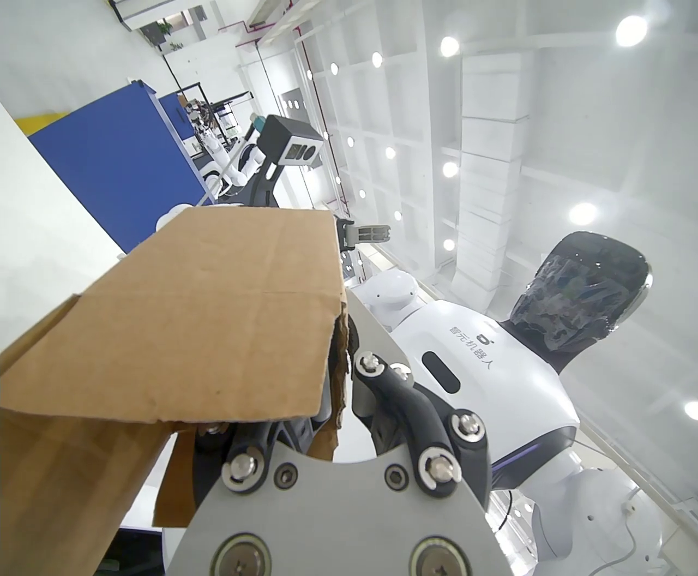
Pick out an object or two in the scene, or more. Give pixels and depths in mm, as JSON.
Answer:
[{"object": "carton", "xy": [208, 305], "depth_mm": 73}]

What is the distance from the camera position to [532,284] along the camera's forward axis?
0.489 m

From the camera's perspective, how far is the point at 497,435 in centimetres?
31.6

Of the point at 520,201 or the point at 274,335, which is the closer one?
the point at 274,335

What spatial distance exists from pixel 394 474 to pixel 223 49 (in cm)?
758.1

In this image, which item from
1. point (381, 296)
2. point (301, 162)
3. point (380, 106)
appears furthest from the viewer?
point (380, 106)

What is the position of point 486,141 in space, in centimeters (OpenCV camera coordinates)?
(185.2, -195.0, 319.8)

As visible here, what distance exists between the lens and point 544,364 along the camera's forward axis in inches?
15.53

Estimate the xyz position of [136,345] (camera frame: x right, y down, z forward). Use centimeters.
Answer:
(-5.0, 1.2, 6.2)

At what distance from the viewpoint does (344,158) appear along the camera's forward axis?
6.623 m

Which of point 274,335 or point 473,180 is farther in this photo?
point 473,180

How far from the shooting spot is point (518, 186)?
337.3cm

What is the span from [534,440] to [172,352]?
413mm

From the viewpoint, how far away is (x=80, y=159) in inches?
41.35

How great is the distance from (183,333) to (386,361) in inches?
2.47

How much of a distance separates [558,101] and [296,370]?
159.45 inches

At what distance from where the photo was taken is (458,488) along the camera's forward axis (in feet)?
0.190

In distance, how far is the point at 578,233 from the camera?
0.444 m
